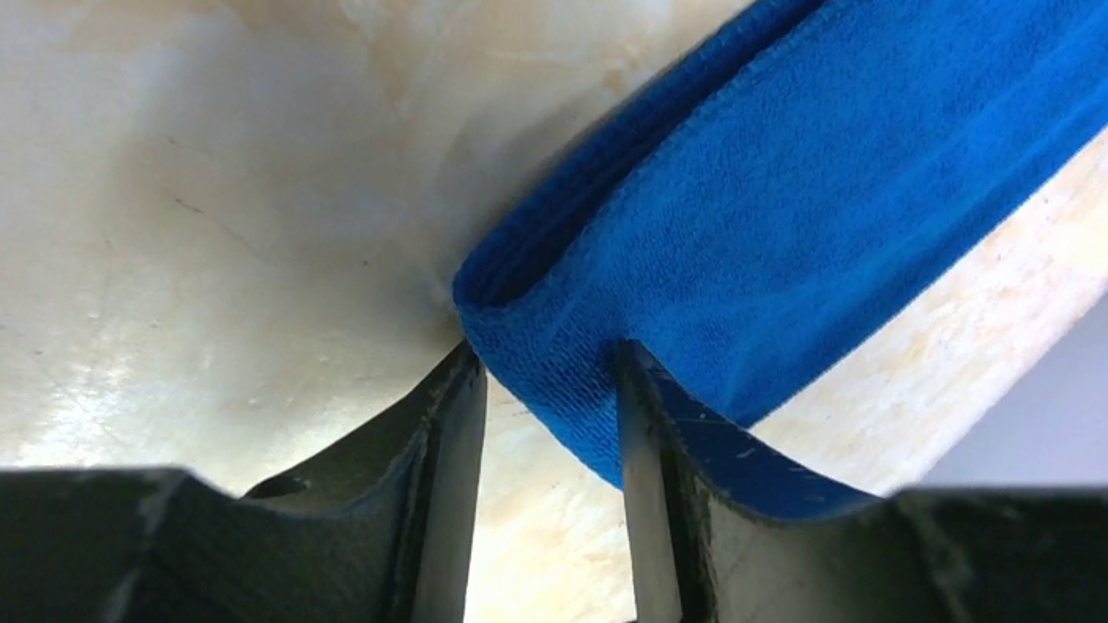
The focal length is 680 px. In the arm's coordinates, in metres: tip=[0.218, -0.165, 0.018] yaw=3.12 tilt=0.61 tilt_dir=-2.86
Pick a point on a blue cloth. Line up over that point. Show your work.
Blue cloth: pixel (746, 220)
Where the gripper would land: (547, 351)
Gap right in the image ≈ 0.060 m
Gap up in the image ≈ 0.011 m
Image right, in the arm's axes = (cos(yaw), sin(yaw)) = (cos(3.12), sin(3.12)) = (-1.000, 0.022)
Image up, in the arm's axes = (-sin(yaw), cos(yaw)) = (-0.022, -1.000)
Move = gap right × image right + gap up × image up = 0.060 × (-1.000, 0.022) + 0.011 × (-0.022, -1.000) = (-0.060, -0.010) m
New position = tip + move = (0.218, -0.165) + (-0.060, -0.010) = (0.158, -0.175) m
Distance to move = √((-0.060)² + (-0.010)²) = 0.061 m
Lined up before moving (within 0.02 m)? 0.061 ≥ 0.02, so no
